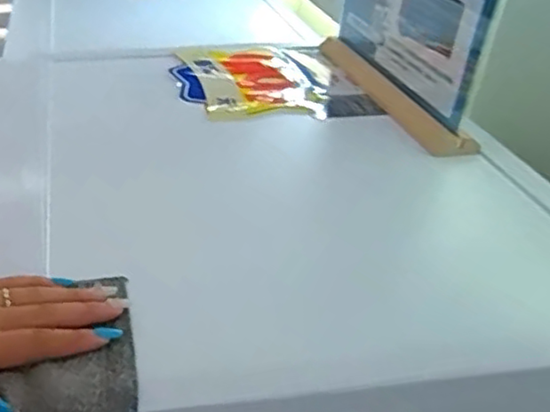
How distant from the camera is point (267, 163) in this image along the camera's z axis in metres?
0.733

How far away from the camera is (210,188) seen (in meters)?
0.733

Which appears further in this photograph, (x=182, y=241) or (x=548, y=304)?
(x=182, y=241)

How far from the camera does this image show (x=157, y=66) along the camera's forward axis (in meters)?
0.788

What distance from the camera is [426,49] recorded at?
0.692m

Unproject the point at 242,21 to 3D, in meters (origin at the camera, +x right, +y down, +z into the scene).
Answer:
(-0.071, -0.344, 1.206)

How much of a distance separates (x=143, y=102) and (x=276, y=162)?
178 millimetres

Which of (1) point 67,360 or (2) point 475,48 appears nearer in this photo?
(1) point 67,360

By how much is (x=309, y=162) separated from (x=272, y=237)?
3.61 inches

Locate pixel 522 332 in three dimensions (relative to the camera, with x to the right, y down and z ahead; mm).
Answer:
(185, 99, 548)

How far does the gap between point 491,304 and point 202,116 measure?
0.367 m

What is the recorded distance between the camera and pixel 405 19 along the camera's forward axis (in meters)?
0.721

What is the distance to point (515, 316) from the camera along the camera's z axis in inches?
22.01

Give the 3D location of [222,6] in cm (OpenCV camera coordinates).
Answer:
(-11.1, -38.7, 124.5)

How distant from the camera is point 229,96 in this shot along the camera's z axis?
0.743 metres

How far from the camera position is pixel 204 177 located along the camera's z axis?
73.7cm

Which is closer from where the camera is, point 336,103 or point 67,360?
point 67,360

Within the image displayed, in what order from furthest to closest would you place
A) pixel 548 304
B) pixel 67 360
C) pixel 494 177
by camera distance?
1. pixel 494 177
2. pixel 548 304
3. pixel 67 360

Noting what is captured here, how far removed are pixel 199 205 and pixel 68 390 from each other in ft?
1.300

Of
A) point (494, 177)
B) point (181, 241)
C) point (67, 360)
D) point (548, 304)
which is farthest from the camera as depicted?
point (181, 241)

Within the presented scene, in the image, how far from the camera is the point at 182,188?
28.78 inches

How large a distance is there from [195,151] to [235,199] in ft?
0.252

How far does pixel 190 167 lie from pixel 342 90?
0.199 metres
